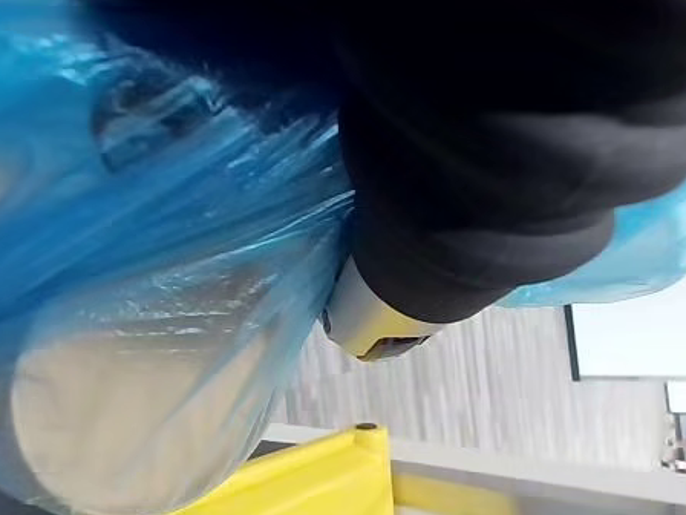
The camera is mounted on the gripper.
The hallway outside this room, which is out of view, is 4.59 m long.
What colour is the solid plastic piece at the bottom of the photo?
It is bright yellow.

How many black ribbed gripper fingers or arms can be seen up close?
Just one

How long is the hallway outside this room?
4.59 m

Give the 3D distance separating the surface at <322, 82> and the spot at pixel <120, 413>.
about 7 centimetres

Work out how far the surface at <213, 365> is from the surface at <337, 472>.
about 32 centimetres

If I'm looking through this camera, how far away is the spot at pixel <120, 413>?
about 9 centimetres

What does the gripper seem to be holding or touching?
It seems to be gripping a translucent blue plastic bag with items inside.

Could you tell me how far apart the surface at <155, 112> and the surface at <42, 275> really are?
about 3 centimetres

